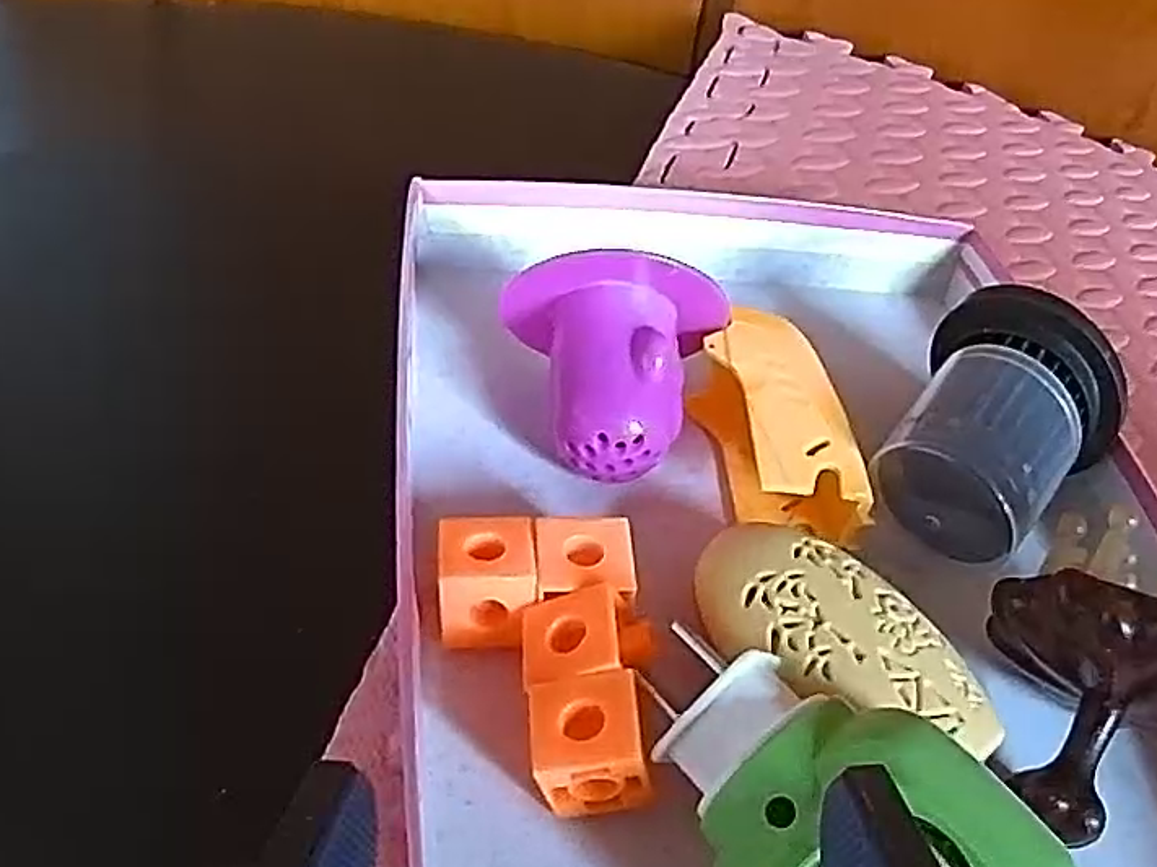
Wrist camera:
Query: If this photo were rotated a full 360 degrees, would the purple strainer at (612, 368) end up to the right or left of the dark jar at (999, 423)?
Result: left
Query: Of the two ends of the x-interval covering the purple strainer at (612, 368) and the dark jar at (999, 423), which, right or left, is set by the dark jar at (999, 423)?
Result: right
